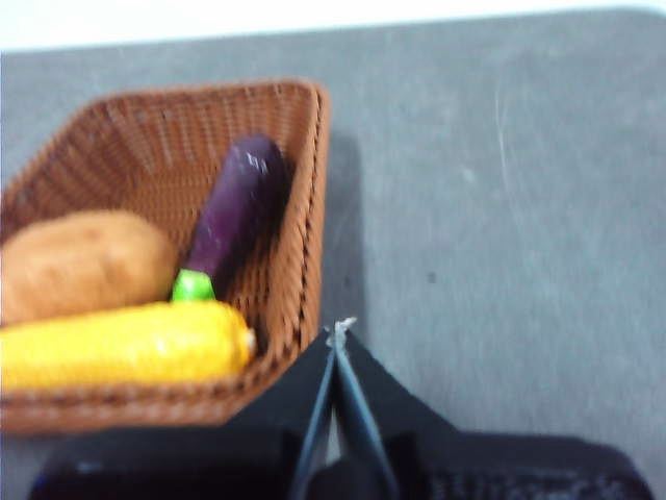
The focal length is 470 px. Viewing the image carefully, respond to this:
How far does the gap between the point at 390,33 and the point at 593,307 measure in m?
0.50

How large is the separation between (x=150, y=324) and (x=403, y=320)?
0.436 feet

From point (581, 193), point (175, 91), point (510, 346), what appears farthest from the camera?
point (175, 91)

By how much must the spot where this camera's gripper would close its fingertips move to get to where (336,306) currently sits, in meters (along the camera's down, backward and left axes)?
(0.009, -0.142, 0.003)

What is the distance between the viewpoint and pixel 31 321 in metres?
0.22

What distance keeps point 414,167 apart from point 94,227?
0.24 m

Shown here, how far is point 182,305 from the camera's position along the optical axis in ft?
0.70

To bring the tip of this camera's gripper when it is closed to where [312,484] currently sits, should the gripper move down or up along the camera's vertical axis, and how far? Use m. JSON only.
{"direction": "down", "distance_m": 0.018}

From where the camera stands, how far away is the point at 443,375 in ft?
0.78

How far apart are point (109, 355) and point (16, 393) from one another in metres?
0.04

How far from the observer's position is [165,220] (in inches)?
13.21

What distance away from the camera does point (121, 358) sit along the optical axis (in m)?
0.20

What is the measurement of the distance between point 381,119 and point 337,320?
0.25m

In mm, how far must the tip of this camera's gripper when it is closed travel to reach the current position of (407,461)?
75

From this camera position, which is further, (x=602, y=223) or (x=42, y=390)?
(x=602, y=223)

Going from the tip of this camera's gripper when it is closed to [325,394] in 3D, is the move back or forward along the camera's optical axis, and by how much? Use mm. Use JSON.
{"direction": "back", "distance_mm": 37}

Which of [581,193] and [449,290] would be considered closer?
[449,290]

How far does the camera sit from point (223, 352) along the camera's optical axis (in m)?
0.20

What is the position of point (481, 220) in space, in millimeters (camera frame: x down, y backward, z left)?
(-20, -326, -97)

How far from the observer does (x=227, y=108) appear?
1.230 feet

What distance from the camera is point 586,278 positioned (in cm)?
27.9

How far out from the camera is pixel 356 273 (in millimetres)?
296

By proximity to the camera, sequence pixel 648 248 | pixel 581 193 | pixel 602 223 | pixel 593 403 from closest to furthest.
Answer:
1. pixel 593 403
2. pixel 648 248
3. pixel 602 223
4. pixel 581 193

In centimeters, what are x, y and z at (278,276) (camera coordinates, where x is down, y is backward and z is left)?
(1.5, -25.3, 3.4)

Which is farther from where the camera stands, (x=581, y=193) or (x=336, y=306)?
(x=581, y=193)

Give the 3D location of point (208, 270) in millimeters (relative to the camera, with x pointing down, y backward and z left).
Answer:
(12, -250, 71)

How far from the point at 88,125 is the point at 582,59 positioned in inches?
19.58
